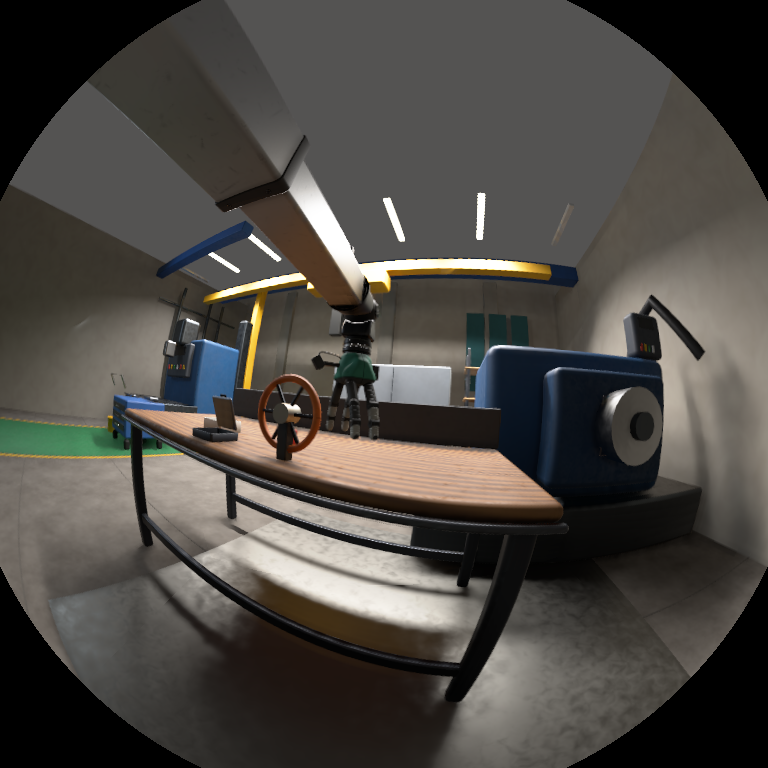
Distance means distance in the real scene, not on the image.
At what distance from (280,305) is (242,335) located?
322.5cm

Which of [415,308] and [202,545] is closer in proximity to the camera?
[202,545]

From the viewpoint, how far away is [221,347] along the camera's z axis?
4.248 m

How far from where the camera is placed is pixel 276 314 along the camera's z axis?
24.824 ft

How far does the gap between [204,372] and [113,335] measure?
3197 mm

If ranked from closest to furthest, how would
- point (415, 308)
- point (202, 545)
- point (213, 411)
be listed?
1. point (202, 545)
2. point (213, 411)
3. point (415, 308)

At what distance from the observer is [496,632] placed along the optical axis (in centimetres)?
38.0

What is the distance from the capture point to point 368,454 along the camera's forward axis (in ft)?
2.985

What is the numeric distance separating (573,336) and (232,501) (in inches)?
245.38

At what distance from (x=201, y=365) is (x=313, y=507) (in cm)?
342.6

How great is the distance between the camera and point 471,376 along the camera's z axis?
5.599m

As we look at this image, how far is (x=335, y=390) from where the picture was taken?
1.740 ft

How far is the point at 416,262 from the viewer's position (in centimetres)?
393.6

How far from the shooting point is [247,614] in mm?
699

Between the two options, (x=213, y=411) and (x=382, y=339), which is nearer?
(x=213, y=411)

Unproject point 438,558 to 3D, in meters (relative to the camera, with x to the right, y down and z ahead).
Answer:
(0.306, 0.978, 1.184)

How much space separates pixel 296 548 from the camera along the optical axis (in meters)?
1.419

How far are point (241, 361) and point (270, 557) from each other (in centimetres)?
445.4

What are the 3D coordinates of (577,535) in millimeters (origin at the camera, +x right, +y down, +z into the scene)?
(1315, 1029, 1171)

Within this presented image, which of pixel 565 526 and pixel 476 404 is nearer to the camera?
pixel 565 526

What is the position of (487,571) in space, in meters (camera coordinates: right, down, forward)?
(0.666, 1.207, 1.246)

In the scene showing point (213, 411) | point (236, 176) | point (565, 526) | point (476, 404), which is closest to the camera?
point (236, 176)

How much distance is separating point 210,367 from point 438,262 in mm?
4470
